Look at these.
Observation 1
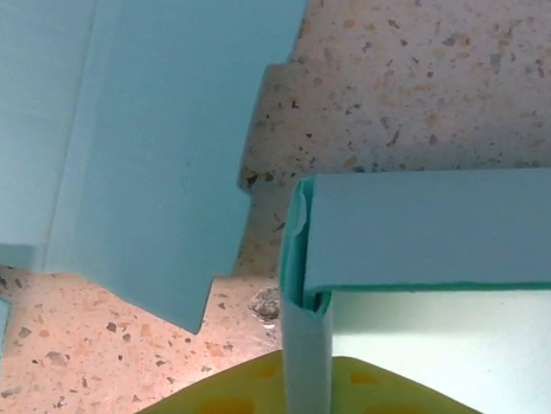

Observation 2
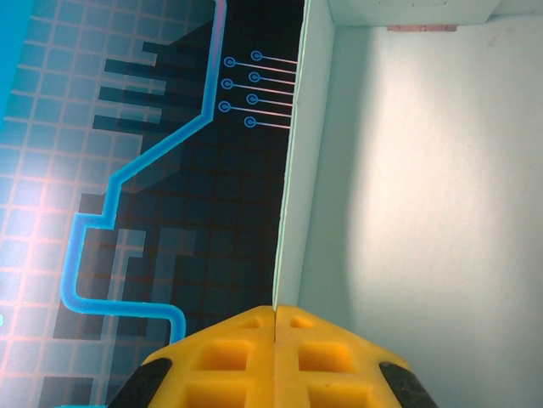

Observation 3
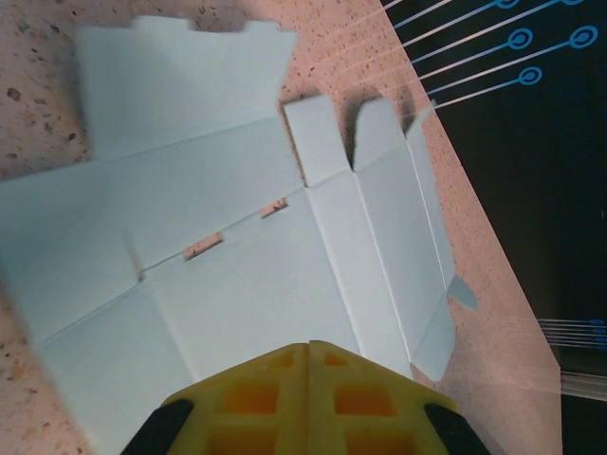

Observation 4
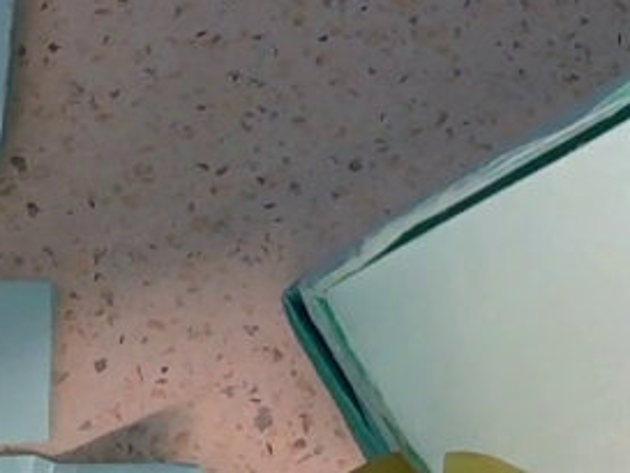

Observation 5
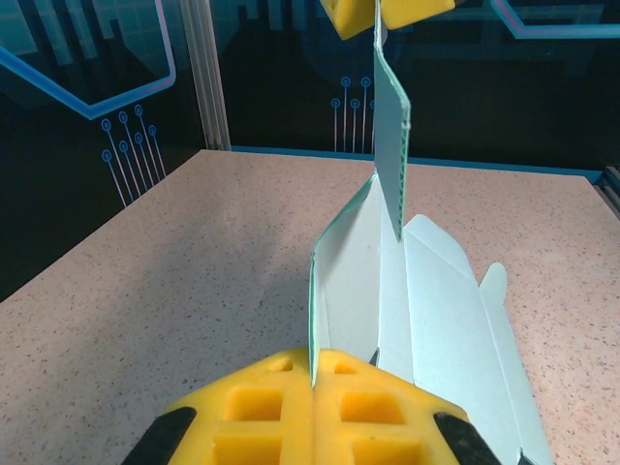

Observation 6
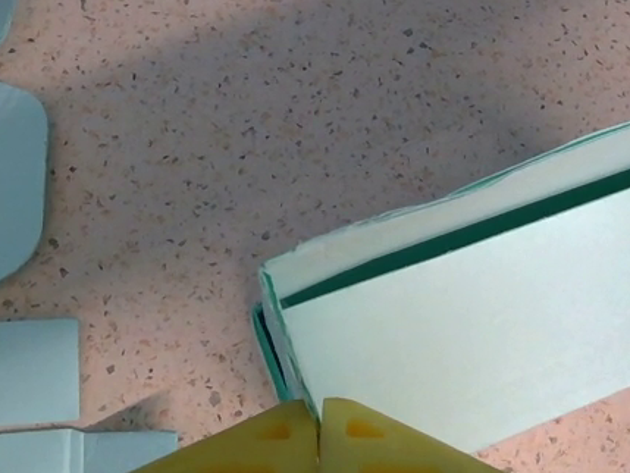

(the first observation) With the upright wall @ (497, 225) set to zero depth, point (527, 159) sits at 33 mm.
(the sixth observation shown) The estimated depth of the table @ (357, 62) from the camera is 243 mm.
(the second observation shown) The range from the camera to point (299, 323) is 82 mm.
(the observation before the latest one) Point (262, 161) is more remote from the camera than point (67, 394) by 403 mm.
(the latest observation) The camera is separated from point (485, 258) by 107 mm.
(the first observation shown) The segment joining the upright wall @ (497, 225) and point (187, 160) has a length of 61 mm.
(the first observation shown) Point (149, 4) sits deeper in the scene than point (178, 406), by 31 mm.
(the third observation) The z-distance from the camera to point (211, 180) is 159 mm.
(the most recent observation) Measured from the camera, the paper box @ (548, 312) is 114 mm away.
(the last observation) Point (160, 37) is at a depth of 237 mm.
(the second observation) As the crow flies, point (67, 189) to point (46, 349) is 192 mm.
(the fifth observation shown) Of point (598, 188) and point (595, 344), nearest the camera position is point (595, 344).
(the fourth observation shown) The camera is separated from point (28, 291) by 214 mm.
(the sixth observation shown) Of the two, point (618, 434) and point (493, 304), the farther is point (618, 434).
